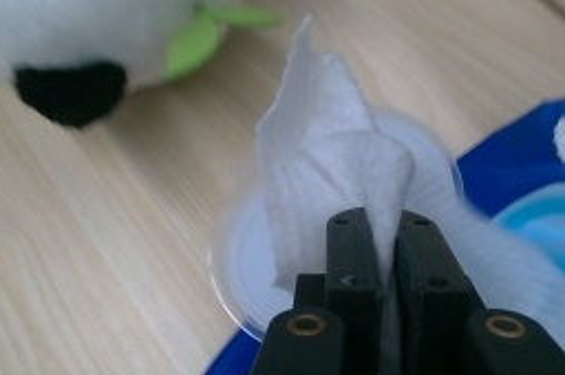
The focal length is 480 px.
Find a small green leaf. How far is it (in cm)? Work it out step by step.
Location: (190, 51)
Edge pixels: (165, 77), (216, 22)
Span in pixels = sqrt((216 - 165)^2 + (77 - 22)^2) = 75 px
Physical span ≈ 3.0 cm
Distance = focal length * physical span / span in pixels = 480 * 3.0 / 75 = 19.2 cm
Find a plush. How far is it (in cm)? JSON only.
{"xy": [82, 23], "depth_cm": 15.8}
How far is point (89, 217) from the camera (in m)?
0.211
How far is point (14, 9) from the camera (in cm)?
15.3
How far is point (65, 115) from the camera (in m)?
0.174
